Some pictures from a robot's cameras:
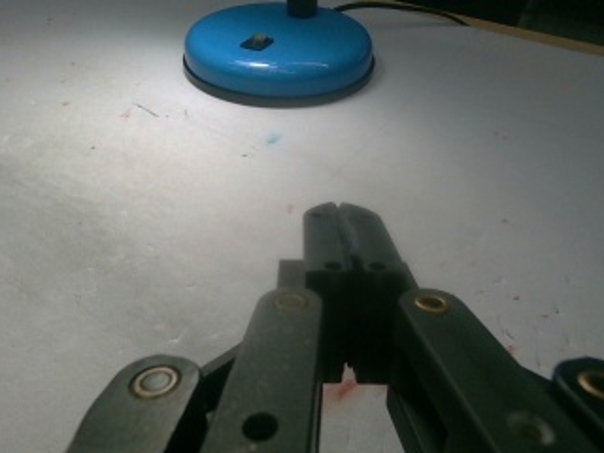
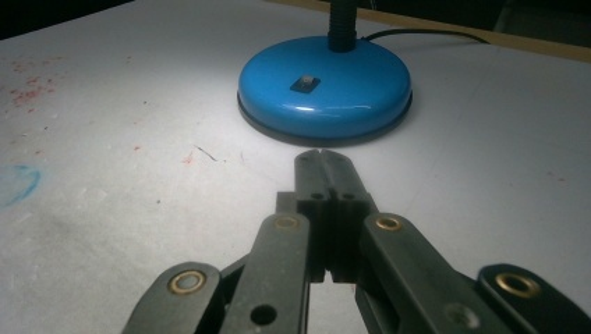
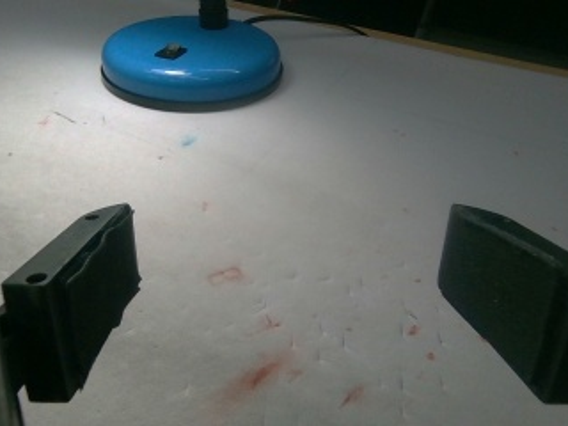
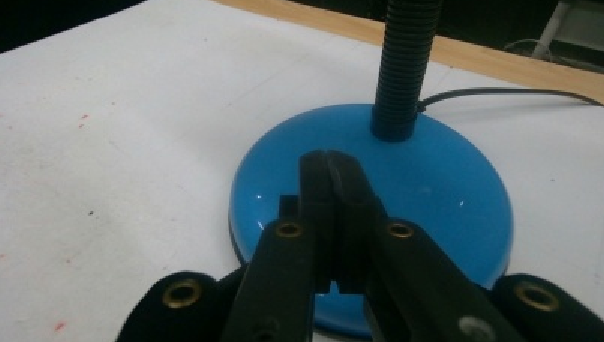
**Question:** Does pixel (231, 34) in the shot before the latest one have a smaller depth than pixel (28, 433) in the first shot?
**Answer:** no

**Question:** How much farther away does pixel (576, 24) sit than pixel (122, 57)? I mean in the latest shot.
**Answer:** 84 centimeters

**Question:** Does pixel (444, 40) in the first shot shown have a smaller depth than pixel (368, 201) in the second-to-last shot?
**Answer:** no

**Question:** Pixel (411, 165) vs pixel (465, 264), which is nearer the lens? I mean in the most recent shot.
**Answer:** pixel (465, 264)

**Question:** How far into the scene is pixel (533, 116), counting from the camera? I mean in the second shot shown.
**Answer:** 23 centimeters

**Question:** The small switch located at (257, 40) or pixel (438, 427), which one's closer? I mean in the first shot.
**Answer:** pixel (438, 427)

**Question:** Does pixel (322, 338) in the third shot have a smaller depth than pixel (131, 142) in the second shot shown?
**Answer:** yes

